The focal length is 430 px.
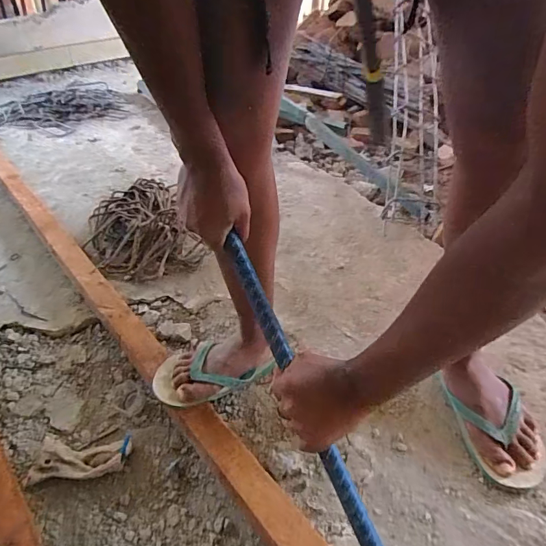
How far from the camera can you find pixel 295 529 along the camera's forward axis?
0.575 m

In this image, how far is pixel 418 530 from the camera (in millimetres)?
611

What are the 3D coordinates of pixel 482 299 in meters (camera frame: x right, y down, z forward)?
(0.155, 0.020, 0.332)

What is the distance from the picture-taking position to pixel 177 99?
444mm

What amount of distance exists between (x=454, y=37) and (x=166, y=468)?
2.352 ft

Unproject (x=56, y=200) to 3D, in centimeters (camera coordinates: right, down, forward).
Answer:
(-67.7, -22.6, 128.5)

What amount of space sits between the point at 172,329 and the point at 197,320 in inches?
2.32

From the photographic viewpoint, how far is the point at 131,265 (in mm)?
1055

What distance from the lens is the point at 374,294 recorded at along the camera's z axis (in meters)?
0.977

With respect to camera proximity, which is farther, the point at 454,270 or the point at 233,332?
the point at 233,332

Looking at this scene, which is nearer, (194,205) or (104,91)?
(194,205)

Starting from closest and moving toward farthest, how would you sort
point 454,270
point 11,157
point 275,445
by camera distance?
point 454,270 → point 275,445 → point 11,157

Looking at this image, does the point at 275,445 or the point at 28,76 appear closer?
the point at 275,445

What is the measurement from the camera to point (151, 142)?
5.370ft

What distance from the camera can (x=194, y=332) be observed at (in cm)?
93.6

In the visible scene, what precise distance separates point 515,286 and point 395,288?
2.239 feet

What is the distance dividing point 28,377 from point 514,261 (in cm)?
87.7

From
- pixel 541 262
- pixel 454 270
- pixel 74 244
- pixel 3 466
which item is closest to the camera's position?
pixel 541 262

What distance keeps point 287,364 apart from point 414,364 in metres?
0.156

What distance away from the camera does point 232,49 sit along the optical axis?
467mm

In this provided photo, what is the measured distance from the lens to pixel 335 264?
106.4 centimetres

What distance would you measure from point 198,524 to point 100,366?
38.3cm

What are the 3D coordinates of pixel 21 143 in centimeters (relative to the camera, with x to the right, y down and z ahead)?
(-99.7, -51.1, 163.0)
